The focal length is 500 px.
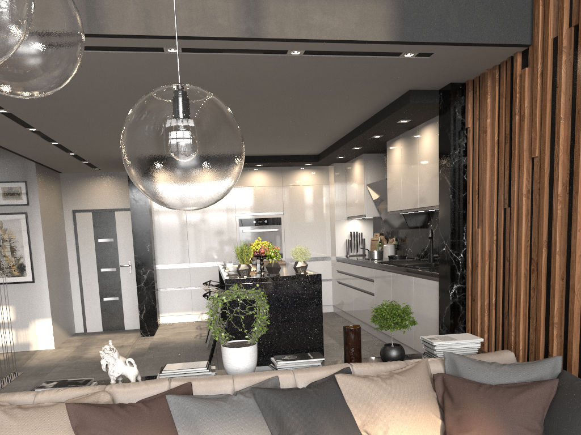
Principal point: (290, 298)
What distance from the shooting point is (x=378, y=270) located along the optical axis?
5.76 m

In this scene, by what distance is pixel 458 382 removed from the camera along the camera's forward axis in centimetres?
253

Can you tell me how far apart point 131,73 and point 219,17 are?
2.86 feet

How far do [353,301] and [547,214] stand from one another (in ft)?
12.7

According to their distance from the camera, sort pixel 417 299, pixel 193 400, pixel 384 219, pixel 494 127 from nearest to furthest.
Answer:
pixel 193 400 < pixel 494 127 < pixel 417 299 < pixel 384 219

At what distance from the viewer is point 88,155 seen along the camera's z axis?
6470 millimetres

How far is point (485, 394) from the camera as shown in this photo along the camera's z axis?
94.5 inches

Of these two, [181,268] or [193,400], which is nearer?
[193,400]

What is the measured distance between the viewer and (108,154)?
649 centimetres

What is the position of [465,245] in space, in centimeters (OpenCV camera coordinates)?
(141, -43, 401)

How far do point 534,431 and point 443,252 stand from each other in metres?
2.11

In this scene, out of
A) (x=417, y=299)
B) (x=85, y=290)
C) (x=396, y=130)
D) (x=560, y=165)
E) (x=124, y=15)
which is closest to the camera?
(x=124, y=15)

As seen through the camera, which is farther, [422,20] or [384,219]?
[384,219]

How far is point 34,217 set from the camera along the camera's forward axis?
697cm

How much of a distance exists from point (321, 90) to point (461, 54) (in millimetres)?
1118

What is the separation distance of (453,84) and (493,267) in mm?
1461

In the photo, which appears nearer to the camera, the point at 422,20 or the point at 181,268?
the point at 422,20

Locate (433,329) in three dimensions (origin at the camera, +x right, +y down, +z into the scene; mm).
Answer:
(1277, 279, 4445)

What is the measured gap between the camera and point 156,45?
9.36ft

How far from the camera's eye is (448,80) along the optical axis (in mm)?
3774

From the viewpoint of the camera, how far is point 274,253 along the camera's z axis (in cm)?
502

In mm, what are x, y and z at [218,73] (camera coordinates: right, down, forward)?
(-489, -1536, 3386)

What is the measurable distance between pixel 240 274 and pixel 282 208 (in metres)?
3.24
